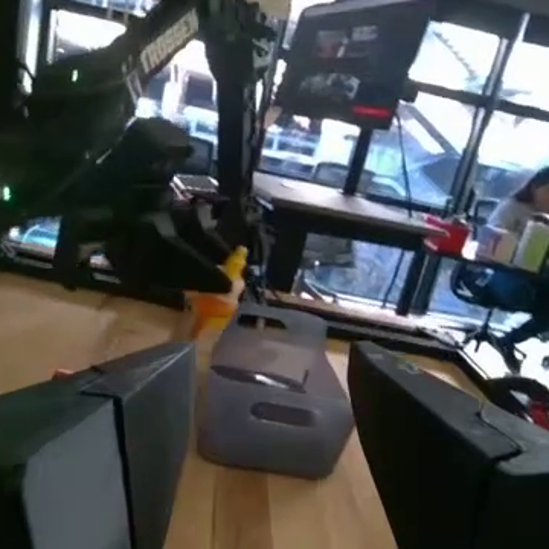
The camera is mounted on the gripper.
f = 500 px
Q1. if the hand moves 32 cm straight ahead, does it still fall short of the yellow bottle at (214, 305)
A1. Nope

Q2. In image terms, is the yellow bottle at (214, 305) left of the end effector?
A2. Yep

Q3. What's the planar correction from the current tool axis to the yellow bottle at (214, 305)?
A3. Left: 2.4 cm, down: 9.8 cm

